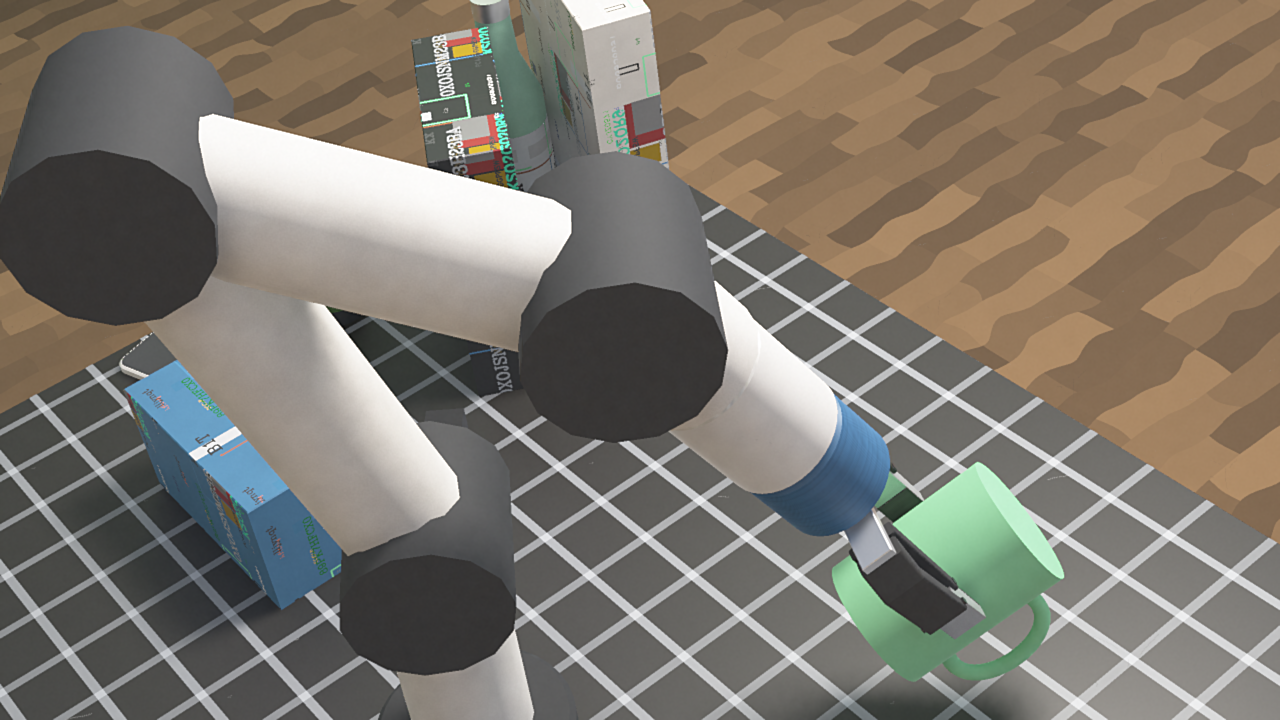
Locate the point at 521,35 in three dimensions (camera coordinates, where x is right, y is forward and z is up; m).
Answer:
(-0.221, 3.421, 0.606)

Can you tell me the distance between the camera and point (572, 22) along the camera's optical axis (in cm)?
132.1

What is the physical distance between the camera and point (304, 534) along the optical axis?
4.147 feet

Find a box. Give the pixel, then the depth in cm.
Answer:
(230, 487), 124.0 cm

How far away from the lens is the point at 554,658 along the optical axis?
1.224 meters

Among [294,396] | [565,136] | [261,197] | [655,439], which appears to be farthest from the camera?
[565,136]

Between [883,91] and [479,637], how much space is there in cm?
227.4

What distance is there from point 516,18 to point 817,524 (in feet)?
8.543

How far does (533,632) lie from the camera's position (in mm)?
1244

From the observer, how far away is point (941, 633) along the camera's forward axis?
1069mm

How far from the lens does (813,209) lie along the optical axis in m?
2.915

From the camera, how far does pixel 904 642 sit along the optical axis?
107.0 cm

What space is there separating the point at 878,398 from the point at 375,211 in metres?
0.624

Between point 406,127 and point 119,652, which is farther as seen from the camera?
point 406,127

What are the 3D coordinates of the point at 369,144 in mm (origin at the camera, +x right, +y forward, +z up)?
(-472, 3197, 376)

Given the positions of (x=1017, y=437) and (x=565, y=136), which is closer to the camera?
(x=1017, y=437)

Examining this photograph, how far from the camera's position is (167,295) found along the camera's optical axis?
84.6cm

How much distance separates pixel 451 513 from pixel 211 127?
0.864 ft
